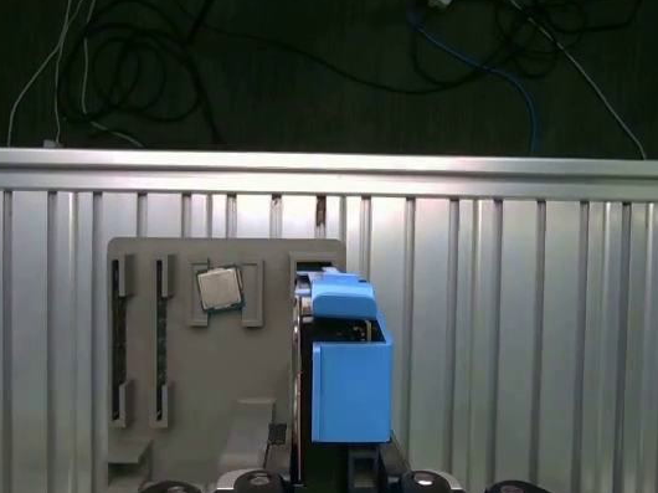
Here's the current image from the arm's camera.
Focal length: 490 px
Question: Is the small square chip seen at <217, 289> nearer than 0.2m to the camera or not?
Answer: no

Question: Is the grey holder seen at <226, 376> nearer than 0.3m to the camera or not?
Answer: no

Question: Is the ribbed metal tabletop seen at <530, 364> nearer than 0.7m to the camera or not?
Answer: yes

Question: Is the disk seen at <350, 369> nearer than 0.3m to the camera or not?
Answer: yes

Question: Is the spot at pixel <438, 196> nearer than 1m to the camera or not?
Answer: yes

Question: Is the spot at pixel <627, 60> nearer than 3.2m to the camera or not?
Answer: yes

